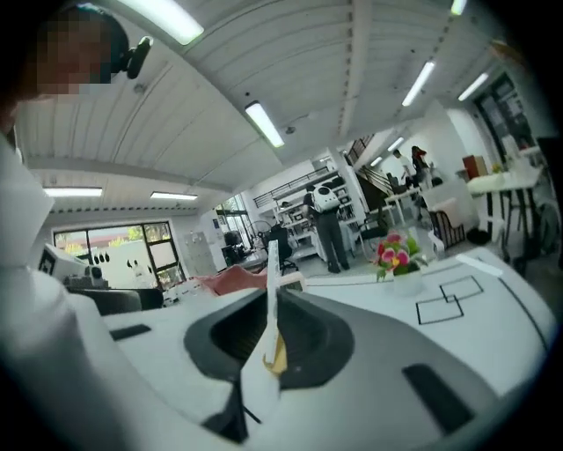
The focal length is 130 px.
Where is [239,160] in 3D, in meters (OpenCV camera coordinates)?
(-0.917, -1.561, 3.015)

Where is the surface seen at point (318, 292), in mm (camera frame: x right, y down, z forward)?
(147, 246, 437)

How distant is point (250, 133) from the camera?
2232 mm

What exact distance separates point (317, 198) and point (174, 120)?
239.3 centimetres

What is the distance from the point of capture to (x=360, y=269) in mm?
1796

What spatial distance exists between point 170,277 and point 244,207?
11.857 feet

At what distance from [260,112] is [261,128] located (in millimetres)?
316

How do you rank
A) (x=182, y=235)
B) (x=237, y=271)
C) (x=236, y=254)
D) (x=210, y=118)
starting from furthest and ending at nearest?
(x=236, y=254) > (x=182, y=235) > (x=210, y=118) > (x=237, y=271)

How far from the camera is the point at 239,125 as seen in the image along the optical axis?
6.381 feet

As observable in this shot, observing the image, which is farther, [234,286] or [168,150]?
[168,150]

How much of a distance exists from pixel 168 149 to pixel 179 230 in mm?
3064

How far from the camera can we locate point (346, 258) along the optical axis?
2069 mm

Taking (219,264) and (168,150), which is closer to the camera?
(168,150)

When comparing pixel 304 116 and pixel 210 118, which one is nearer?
pixel 210 118

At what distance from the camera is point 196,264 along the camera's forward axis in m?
4.077

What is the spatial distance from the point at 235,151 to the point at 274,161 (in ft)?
4.490

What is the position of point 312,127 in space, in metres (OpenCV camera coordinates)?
(0.826, -2.260, 2.640)

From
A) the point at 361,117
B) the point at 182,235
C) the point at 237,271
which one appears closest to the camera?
the point at 237,271

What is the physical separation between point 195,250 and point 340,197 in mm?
4866

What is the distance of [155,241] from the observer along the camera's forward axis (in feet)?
11.066

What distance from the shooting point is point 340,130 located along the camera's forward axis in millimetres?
2971

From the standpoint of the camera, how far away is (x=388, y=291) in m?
0.280

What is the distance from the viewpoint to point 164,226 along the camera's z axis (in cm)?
375.9
